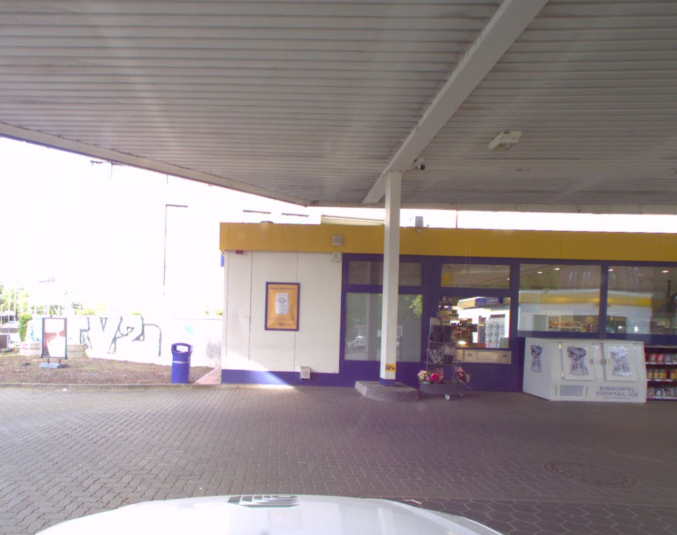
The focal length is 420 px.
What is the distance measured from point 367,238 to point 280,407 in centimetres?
429

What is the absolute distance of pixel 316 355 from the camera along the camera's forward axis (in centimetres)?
924

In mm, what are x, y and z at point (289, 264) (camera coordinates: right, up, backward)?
(-1128, 77, -9442)

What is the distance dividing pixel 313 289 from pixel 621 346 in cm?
611

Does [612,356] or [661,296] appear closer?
[612,356]

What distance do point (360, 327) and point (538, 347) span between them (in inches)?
139

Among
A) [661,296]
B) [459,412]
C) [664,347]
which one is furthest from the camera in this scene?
[661,296]

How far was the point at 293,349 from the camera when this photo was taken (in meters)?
9.16

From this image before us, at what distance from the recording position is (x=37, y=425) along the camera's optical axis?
5424mm

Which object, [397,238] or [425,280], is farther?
[425,280]

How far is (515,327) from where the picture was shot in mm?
10039

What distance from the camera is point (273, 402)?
7.41 meters

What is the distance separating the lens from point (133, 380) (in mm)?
9143

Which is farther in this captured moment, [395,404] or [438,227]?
[438,227]

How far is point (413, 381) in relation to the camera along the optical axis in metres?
9.53

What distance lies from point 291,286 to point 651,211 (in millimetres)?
9382

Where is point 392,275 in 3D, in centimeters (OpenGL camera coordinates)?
(100, -18, -882)

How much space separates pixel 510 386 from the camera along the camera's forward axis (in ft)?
32.3

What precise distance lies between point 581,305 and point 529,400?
777 centimetres

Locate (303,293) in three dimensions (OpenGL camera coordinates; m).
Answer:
(-0.81, -0.56, -9.38)

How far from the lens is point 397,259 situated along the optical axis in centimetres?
907

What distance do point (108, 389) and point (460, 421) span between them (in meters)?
7.13

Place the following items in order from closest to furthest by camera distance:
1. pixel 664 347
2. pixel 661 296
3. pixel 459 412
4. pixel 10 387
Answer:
pixel 459 412, pixel 10 387, pixel 664 347, pixel 661 296
